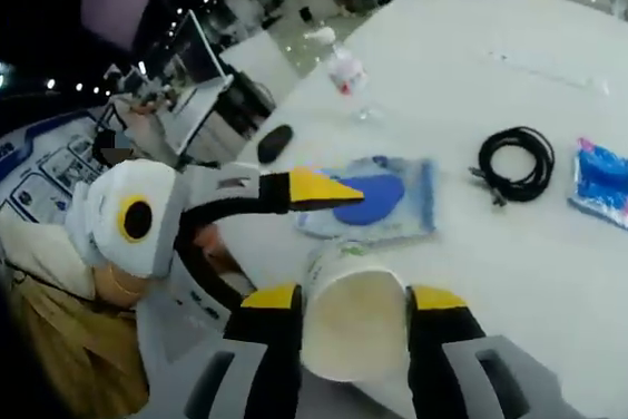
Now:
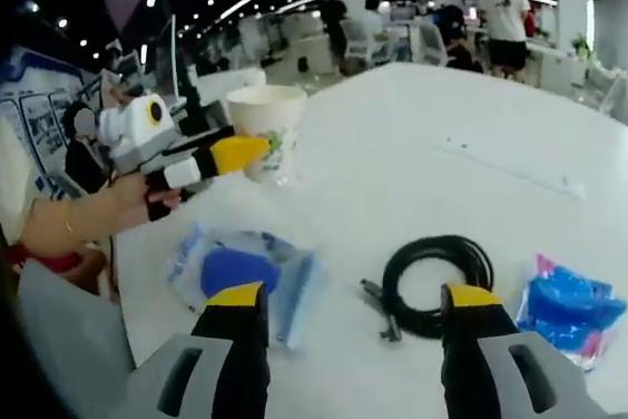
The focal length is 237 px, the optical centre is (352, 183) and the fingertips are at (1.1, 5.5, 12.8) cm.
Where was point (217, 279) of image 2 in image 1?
[350, 205]
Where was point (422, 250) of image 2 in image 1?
[499, 140]
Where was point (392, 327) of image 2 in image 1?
[499, 196]
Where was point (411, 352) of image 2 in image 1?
[516, 213]
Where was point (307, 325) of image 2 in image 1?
[440, 212]
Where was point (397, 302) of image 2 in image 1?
[496, 178]
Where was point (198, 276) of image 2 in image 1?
[329, 211]
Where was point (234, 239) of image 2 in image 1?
[348, 169]
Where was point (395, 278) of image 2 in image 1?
[488, 163]
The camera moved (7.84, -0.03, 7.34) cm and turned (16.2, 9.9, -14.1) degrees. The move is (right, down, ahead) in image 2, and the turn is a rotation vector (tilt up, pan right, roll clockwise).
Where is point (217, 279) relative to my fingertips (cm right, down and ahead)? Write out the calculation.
Match in image 1: (350, 205)
Lens distortion: too large to triangulate
Depth by eye ≈ 22.1 cm
Right of the camera ≈ -15.2 cm
Down from the camera ≈ 10.8 cm
Offset = (right, down, depth) - fingertips = (-15.2, 10.8, 22.1) - (1.1, 5.5, 12.8) = (-16.3, 5.3, 9.3) cm
Would closing now pinch that exact spot? no
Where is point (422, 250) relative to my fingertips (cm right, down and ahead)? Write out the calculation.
Match in image 1: (499, 140)
Lens distortion: too large to triangulate
Depth by eye ≈ 22.8 cm
Right of the camera ≈ 7.2 cm
Down from the camera ≈ 6.8 cm
Offset = (right, down, depth) - fingertips = (7.2, 6.8, 22.8) - (1.1, 5.5, 12.8) = (6.1, 1.3, 10.0) cm
Would closing now pinch that exact spot? no
